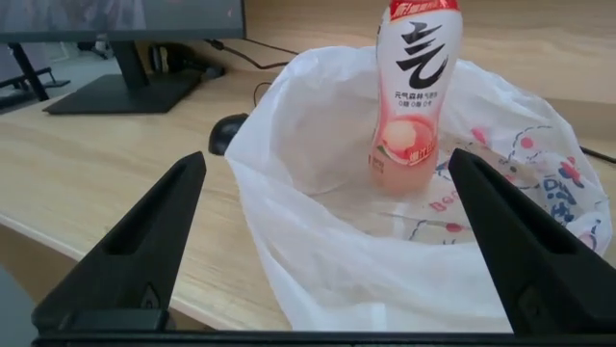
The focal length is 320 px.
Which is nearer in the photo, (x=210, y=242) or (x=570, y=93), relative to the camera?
(x=210, y=242)

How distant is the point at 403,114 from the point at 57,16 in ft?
1.99

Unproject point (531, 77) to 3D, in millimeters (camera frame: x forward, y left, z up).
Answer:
(511, -370, 158)

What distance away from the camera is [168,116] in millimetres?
525

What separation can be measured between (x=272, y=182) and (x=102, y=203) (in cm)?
22.7

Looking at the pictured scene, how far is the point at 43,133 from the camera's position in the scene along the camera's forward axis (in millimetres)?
481

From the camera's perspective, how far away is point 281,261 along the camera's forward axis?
0.20 meters

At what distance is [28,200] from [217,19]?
36.8 centimetres

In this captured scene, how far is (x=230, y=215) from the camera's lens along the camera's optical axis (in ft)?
1.03

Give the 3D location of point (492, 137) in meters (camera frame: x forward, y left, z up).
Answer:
(0.350, -0.208, 0.041)

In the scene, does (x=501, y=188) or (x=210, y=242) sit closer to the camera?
(x=501, y=188)

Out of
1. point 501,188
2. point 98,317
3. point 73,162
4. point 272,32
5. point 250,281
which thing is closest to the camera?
point 98,317

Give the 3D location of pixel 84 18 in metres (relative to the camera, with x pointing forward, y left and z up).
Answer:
(0.529, 0.378, 0.264)

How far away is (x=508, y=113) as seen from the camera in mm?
337

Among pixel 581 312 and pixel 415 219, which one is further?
pixel 415 219

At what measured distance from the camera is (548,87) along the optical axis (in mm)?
509

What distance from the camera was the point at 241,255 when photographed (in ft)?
0.89

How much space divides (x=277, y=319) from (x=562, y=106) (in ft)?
1.75

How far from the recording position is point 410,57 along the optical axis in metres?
0.25

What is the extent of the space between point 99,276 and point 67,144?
0.49 m

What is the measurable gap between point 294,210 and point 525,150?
0.879ft

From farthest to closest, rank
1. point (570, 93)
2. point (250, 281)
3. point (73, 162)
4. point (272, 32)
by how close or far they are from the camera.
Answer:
point (272, 32) → point (570, 93) → point (73, 162) → point (250, 281)

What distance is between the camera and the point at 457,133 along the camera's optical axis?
373mm
